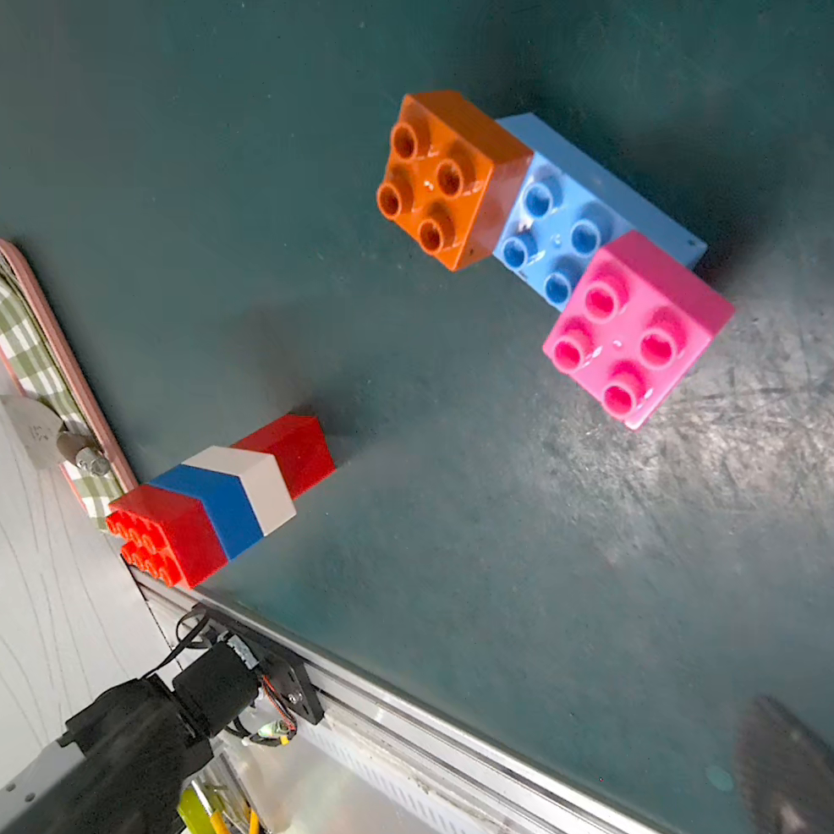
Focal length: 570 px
- How far into the scene is the pink brick at pixel (638, 325), counting from the camera?
A: 27.8 centimetres B: 13.4 centimetres
- B
- How far to the left or right of where the gripper is pointing is the pink brick at pixel (638, 325)?
A: 4.5 centimetres left B: 4.5 centimetres right
- B
- Gripper vs the pink brick at pixel (638, 325) in the camera picture: move up or move down to point straight at it?
A: up B: down
- A
